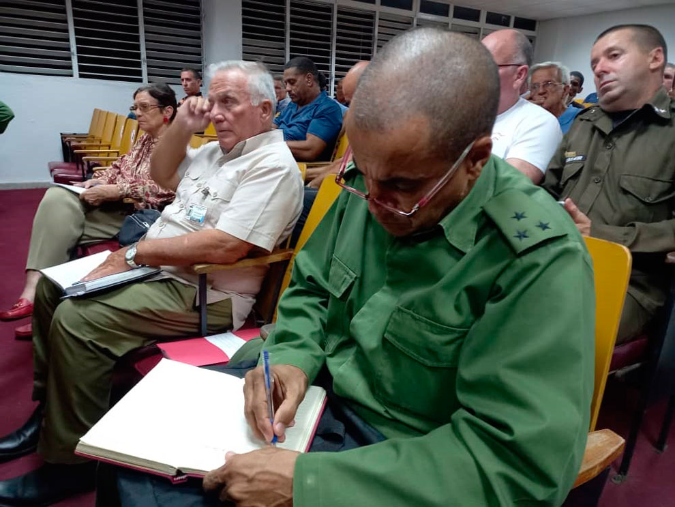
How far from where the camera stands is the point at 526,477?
0.61 metres

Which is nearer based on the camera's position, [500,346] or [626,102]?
[500,346]

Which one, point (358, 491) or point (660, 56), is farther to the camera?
point (660, 56)

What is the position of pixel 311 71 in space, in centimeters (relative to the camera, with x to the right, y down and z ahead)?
(-22, -157, 392)

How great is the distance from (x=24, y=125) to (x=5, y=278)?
13.3 feet

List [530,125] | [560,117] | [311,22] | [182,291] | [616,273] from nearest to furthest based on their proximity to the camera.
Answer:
[616,273] → [182,291] → [530,125] → [560,117] → [311,22]

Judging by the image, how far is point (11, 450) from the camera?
159 cm

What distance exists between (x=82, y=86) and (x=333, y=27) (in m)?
4.05

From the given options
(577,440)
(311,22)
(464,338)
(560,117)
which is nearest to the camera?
(577,440)

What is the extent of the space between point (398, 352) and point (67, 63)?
283 inches

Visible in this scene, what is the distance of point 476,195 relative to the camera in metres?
0.77

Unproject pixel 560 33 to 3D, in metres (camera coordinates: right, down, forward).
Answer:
(4.74, -4.68, 9.68)

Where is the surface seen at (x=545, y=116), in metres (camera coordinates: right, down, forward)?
(0.93, -0.61, 2.04)

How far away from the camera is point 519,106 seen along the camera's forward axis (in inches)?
82.8

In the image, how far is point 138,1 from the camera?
6289 mm

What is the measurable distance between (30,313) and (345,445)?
222 cm

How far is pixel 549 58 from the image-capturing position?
998cm

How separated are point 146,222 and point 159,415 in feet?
4.81

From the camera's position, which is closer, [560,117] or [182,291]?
[182,291]

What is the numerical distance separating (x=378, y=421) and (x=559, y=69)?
11.1ft

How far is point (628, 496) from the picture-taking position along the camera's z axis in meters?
1.54

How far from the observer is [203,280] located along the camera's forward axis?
1.59 m

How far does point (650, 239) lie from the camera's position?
159 centimetres
